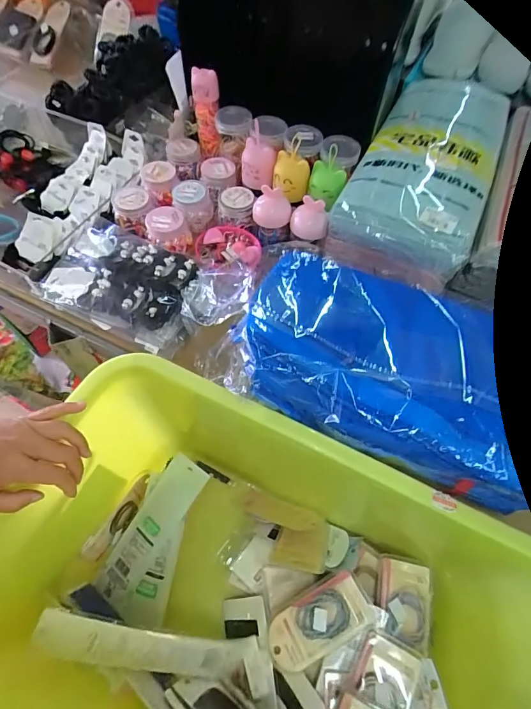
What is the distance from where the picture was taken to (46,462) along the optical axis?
35.7cm

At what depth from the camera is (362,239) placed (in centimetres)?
46.8

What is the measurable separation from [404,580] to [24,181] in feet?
2.771

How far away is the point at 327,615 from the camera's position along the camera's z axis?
0.465 metres

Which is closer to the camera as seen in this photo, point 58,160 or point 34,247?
point 34,247

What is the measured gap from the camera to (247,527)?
573 mm

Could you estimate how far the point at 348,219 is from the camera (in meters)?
0.460

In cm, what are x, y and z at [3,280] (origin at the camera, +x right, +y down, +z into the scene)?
(-36.7, -10.4, 51.2)

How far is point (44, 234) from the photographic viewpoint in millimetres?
496

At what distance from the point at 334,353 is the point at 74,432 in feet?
0.936

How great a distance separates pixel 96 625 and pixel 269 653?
0.220 m

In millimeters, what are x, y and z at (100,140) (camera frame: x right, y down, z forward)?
(-273, -354, 606)

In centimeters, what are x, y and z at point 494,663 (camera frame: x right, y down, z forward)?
(26.0, 35.1, 41.5)

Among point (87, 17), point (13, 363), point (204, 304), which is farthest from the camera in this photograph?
point (13, 363)

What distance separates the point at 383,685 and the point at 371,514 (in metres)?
0.183

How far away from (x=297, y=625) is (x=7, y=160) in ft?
2.661

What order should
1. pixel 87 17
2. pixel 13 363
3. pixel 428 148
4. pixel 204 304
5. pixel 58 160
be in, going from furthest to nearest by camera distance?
pixel 13 363 → pixel 87 17 → pixel 58 160 → pixel 428 148 → pixel 204 304

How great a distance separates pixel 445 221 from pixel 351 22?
544 millimetres

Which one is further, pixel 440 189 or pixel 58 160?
pixel 58 160

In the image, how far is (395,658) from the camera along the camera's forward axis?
0.436 meters

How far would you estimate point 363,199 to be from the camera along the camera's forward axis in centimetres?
44.5

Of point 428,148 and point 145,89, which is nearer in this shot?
point 428,148

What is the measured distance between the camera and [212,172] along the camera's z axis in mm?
554
